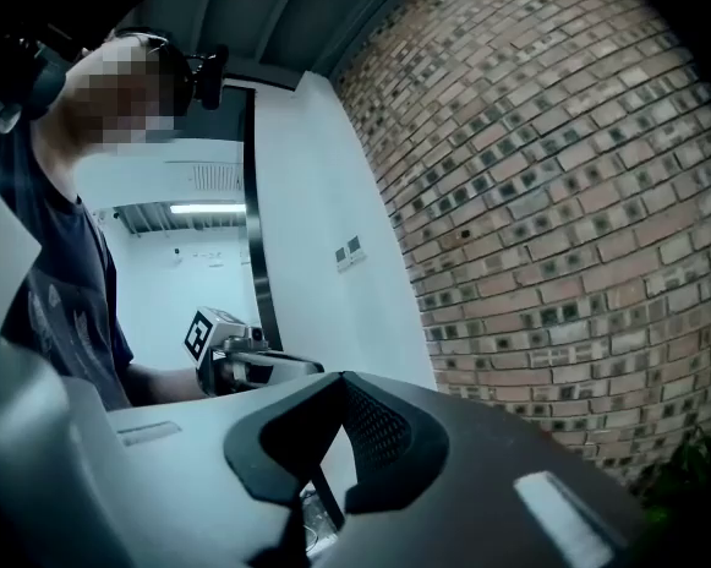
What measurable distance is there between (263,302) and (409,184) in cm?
68.8

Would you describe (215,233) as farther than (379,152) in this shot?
Yes

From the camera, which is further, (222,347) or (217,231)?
(217,231)

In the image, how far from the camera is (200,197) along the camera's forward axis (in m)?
1.556

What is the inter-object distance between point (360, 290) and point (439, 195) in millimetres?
448

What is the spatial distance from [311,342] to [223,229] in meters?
3.741

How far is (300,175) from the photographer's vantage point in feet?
2.320

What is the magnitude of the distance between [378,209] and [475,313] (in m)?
0.548

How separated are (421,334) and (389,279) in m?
0.253

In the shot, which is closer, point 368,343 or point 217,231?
point 368,343

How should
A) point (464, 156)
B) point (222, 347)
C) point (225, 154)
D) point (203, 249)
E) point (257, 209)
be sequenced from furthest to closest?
point (203, 249) → point (225, 154) → point (257, 209) → point (464, 156) → point (222, 347)

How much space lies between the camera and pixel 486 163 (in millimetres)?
431

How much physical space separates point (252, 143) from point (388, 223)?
0.731 meters

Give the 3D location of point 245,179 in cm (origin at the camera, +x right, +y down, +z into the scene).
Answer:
(-43.4, -41.7, 60.2)

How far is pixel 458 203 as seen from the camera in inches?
20.91

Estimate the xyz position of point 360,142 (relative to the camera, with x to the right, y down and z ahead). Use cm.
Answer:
(3.2, -72.7, 81.0)

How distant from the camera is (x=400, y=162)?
2.174 feet

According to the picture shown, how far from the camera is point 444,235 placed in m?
0.589

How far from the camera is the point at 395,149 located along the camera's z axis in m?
0.667

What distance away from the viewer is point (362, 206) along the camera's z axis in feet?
2.409

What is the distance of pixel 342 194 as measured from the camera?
732mm

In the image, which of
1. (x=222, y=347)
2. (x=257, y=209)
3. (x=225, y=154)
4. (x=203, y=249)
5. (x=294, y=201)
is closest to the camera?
(x=222, y=347)

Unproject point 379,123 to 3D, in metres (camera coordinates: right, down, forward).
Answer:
(0.122, -0.747, 0.692)
